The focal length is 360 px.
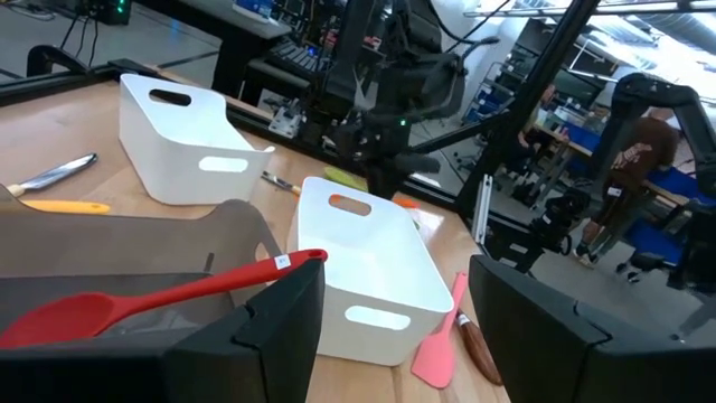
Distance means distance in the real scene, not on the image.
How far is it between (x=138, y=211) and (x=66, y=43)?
382.3cm

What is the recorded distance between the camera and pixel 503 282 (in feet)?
0.277

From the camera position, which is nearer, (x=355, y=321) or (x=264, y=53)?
(x=355, y=321)

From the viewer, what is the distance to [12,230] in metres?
0.233

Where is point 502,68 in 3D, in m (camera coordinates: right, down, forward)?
(1.733, -1.671, 4.398)

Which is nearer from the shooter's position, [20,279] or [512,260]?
[20,279]

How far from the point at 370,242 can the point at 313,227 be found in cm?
7.9

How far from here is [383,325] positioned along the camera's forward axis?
30.5cm

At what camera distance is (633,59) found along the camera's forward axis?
14.146 ft

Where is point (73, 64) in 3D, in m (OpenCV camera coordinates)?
(-0.450, -0.221, 0.561)

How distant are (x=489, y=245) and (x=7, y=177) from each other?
2.728 feet

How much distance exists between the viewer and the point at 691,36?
3814 mm

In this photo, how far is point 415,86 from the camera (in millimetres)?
445

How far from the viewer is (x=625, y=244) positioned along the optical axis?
4.286 metres

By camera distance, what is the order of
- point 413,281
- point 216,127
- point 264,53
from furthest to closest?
point 264,53 → point 216,127 → point 413,281

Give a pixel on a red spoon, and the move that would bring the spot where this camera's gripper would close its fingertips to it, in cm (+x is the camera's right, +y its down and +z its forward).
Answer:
[147, 300], offset (-15.1, 4.3, 12.7)

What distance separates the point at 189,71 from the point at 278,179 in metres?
3.427

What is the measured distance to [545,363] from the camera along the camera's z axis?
0.069m
